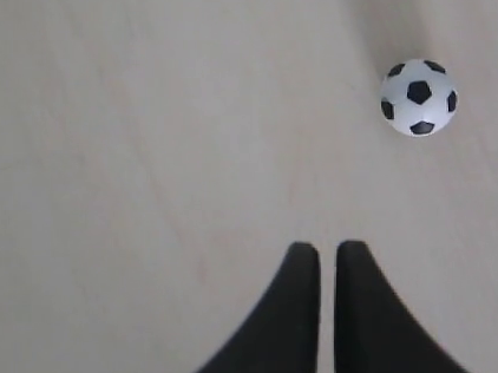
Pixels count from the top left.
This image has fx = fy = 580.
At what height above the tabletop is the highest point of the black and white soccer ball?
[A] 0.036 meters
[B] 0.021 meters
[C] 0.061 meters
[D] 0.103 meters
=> [A]
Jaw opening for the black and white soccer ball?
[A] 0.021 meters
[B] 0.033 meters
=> [B]
